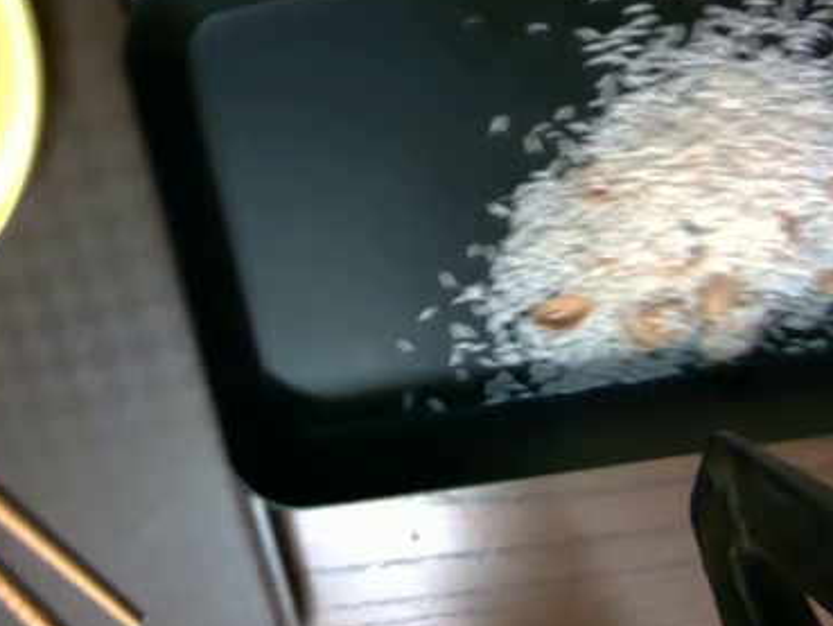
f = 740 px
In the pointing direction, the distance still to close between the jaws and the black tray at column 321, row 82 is 19.3 centimetres.
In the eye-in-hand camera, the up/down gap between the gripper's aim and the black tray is 0.8 centimetres up.
